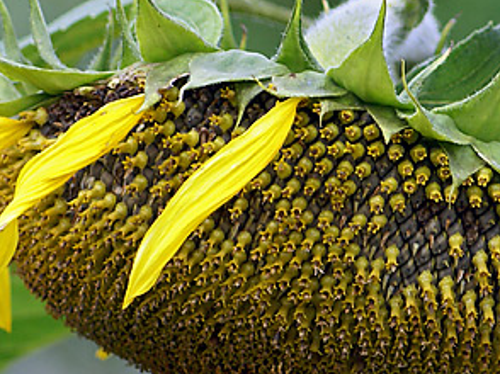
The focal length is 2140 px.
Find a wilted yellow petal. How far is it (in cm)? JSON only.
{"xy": [208, 192], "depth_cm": 49.0}
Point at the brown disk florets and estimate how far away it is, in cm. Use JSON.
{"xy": [317, 274], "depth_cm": 49.5}
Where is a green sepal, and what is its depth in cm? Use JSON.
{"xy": [33, 72], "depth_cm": 52.0}
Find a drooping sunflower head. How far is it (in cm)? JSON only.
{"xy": [313, 243], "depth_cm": 49.3}
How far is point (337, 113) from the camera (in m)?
0.500
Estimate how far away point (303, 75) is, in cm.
50.3
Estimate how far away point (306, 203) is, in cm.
49.4
